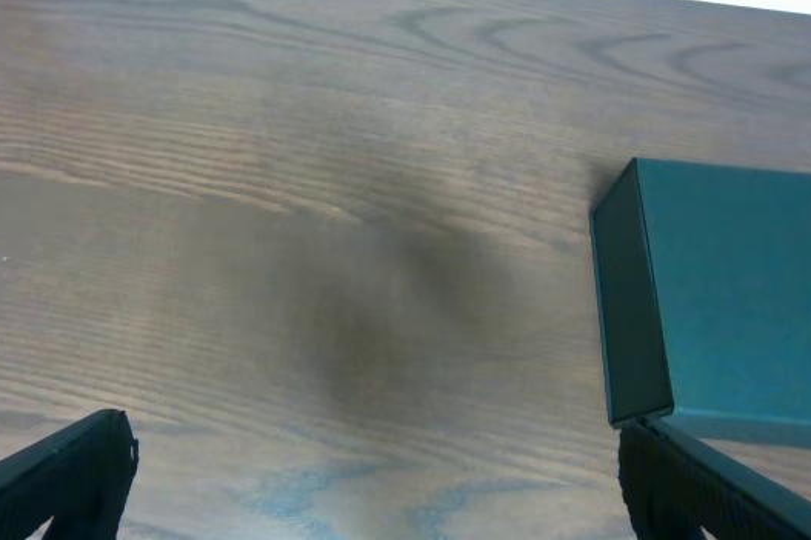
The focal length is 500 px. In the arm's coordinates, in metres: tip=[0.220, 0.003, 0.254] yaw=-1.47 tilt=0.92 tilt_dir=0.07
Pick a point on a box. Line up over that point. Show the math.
Box: pixel (733, 245)
Going straight down, the gripper lands at: (359, 490)
Error right in the image ≈ 0.242 m
Error up in the image ≈ 0.145 m
Image right, in the arm's axes = (cos(yaw), sin(yaw)) = (cos(-1.47), sin(-1.47)) = (0.101, -0.995)
Image up, in the arm's axes = (-sin(yaw), cos(yaw)) = (0.995, 0.101)
Move = error right × image right + error up × image up = 0.242 × (0.101, -0.995) + 0.145 × (0.995, 0.101) = (0.169, -0.226) m
Target = tip + move = (0.220, 0.003) + (0.169, -0.226) = (0.389, -0.223) m
Distance to move = √(0.169² + (-0.226)²) = 0.282 m
Lined up before moving (within 0.02 m)? 0.282 ≥ 0.02, so no
